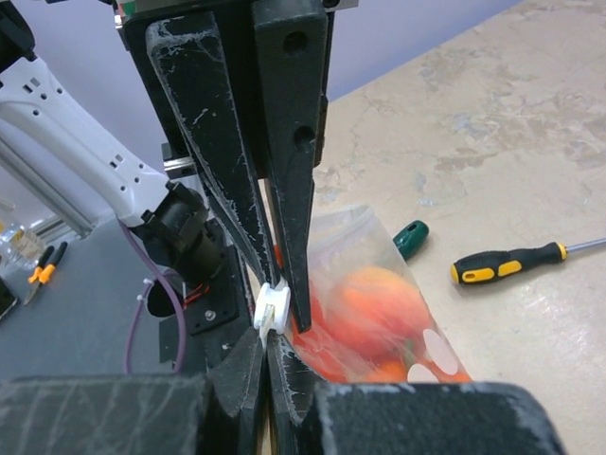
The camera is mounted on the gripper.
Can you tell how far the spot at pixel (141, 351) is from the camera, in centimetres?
53.1 cm
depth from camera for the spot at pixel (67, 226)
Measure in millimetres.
809 mm
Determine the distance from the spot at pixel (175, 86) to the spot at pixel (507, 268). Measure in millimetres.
378 mm
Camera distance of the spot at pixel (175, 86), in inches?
4.9 in
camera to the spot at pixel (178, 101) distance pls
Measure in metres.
0.128 m
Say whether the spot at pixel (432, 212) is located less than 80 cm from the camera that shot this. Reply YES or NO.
YES
